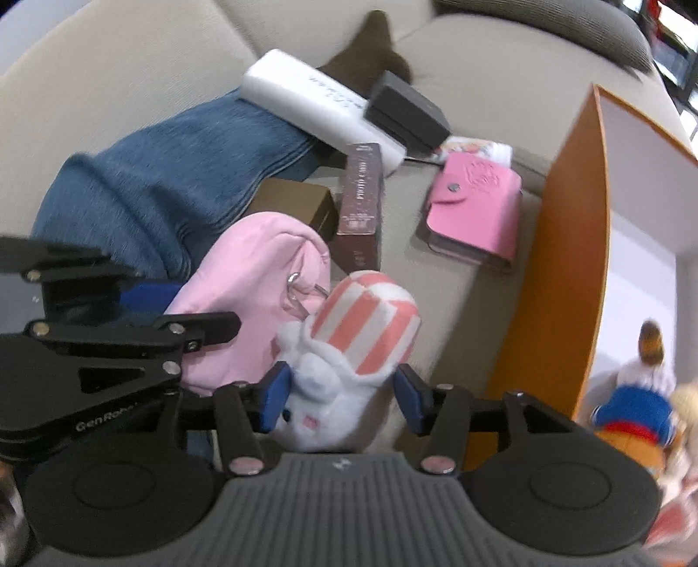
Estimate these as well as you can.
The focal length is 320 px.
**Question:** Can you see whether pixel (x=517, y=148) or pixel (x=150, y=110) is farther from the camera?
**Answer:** Pixel (x=517, y=148)

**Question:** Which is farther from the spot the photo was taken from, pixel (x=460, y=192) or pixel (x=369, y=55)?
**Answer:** Pixel (x=369, y=55)

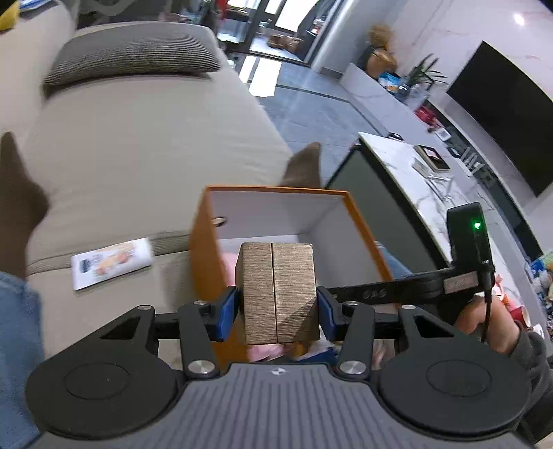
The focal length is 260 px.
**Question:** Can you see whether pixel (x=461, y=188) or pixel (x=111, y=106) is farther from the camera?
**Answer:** Pixel (x=461, y=188)

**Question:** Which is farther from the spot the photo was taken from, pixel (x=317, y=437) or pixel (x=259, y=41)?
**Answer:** Pixel (x=259, y=41)

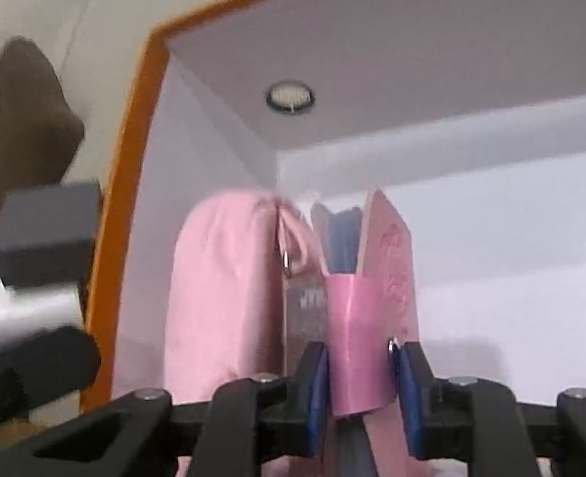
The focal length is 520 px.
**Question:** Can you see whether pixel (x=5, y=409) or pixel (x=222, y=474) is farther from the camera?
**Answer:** Pixel (x=5, y=409)

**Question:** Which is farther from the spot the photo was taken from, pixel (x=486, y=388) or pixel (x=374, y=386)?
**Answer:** Pixel (x=374, y=386)

